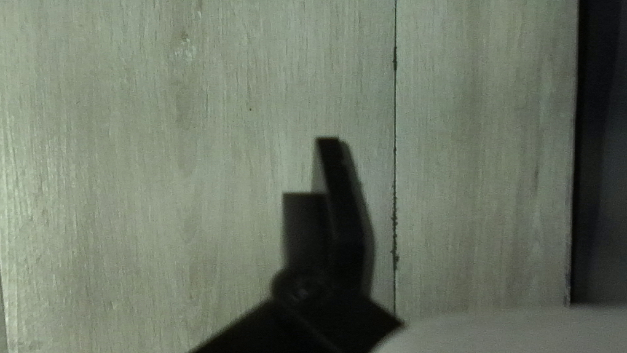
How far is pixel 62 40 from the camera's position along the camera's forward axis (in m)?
0.454

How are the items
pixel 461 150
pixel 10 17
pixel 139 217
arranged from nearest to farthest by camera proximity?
pixel 10 17 < pixel 139 217 < pixel 461 150

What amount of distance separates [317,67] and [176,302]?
0.694ft

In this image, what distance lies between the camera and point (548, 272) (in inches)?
23.51

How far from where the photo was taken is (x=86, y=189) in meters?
0.477

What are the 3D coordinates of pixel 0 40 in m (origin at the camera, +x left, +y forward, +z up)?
(0.217, 0.442, 0.094)

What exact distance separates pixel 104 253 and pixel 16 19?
0.588 ft

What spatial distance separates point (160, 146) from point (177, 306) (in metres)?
0.127

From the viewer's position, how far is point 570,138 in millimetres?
579

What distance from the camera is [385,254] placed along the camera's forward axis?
0.553m

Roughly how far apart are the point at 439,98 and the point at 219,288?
0.231 metres

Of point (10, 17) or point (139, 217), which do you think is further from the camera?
point (139, 217)

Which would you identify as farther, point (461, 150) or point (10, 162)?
point (461, 150)

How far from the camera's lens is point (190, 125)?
489mm

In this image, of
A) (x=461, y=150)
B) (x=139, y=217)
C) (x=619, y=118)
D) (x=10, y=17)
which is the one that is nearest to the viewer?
(x=10, y=17)

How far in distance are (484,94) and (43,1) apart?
0.346 meters

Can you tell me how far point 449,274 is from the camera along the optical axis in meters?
0.572

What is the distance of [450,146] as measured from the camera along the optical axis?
1.806ft

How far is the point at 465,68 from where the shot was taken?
21.30 inches

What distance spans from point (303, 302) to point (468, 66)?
46.6 centimetres

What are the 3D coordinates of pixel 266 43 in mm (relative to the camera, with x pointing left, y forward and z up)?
(36, 494, 100)

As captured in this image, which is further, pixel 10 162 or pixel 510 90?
pixel 510 90

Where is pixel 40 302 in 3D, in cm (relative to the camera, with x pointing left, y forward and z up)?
(20.4, 48.3, -9.4)
